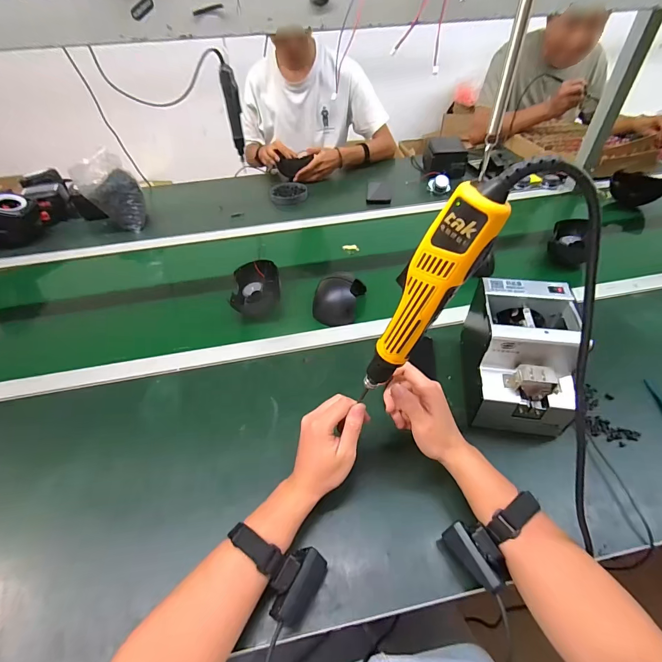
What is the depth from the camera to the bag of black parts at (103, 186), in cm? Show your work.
Opposite edges: (74, 164), (144, 227)
True size across the view ~ 25.4 cm
Size in pixels = sqrt((144 - 74)**2 + (227 - 164)**2) = 94 px
Focal length ~ 350 px
Depth = focal length * true size / size in pixels = 350 * 25.4 / 94 = 94.6 cm
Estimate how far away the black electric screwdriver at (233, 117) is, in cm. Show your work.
Opposite edges: (222, 60), (244, 162)
True size across the view ~ 27.3 cm
Size in pixels = sqrt((244 - 222)**2 + (162 - 60)**2) = 104 px
Depth = focal length * true size / size in pixels = 350 * 27.3 / 104 = 91.9 cm
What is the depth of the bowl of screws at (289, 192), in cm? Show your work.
Opposite edges: (270, 193), (307, 193)
True size across the view ~ 11.9 cm
Size in pixels = 307 - 270 = 37 px
Depth = focal length * true size / size in pixels = 350 * 11.9 / 37 = 112.6 cm
